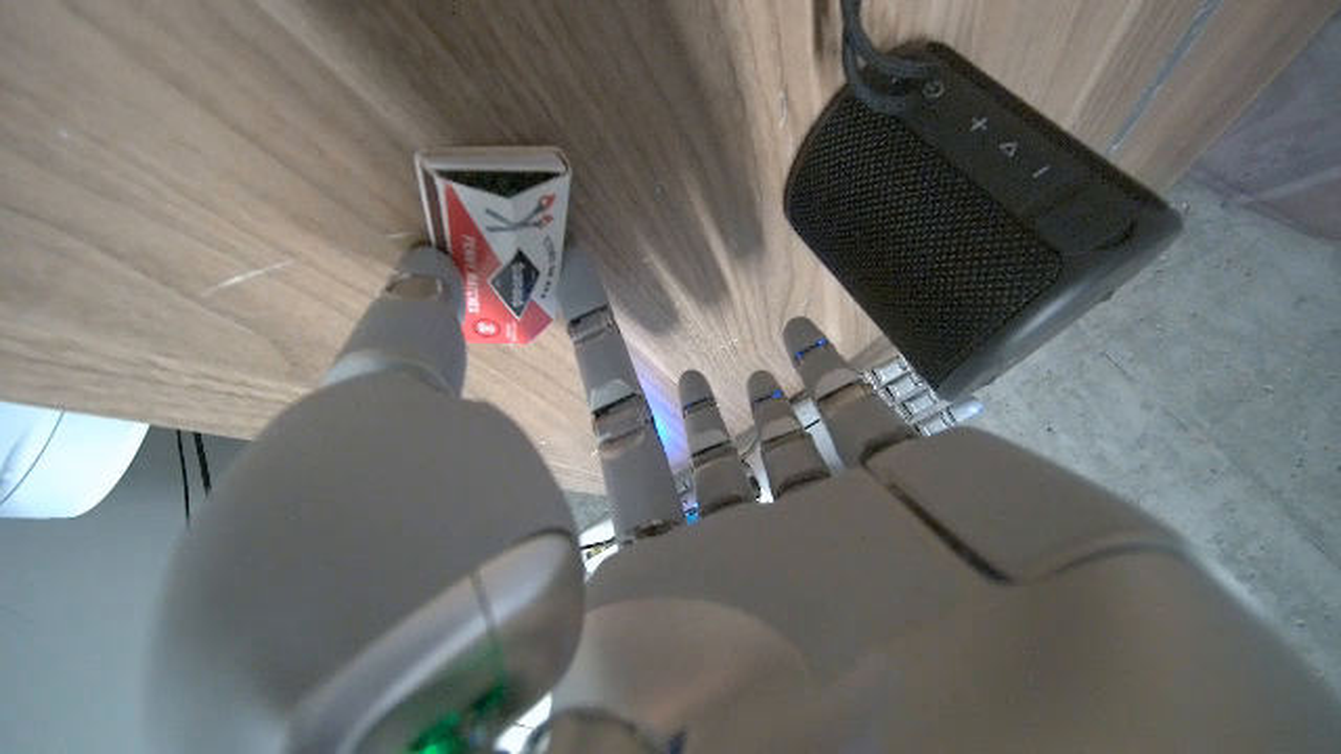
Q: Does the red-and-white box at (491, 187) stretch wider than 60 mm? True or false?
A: false
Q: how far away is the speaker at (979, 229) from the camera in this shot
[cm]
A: 13.7 cm
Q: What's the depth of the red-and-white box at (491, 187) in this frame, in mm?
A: 108 mm
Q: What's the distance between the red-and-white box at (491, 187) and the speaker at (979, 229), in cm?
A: 13.7 cm
